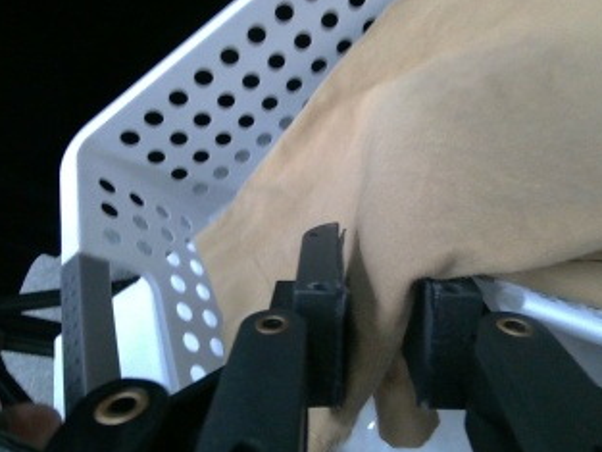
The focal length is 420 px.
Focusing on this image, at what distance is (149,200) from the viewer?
211mm

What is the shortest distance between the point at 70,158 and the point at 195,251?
0.07 metres

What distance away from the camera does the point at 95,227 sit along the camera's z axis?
17.3 centimetres

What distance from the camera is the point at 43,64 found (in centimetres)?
80.0

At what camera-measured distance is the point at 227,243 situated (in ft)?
0.72

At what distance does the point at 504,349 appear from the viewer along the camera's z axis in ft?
0.20

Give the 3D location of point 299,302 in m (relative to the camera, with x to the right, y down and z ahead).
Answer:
(0.000, 0.014, 0.076)

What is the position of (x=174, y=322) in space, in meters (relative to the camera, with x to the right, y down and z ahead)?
(-0.052, 0.040, 0.176)

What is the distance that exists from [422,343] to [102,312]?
0.12 meters

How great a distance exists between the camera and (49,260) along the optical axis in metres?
1.36

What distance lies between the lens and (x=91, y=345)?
0.460ft

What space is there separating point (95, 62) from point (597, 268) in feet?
3.01

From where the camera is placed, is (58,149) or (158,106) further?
(58,149)

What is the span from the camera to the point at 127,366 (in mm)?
243

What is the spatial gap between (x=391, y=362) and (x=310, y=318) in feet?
0.07

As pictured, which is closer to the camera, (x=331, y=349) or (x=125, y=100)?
(x=331, y=349)

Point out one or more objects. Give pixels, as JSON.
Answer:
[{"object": "cloth", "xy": [535, 141]}]

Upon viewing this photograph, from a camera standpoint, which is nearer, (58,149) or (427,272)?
(427,272)
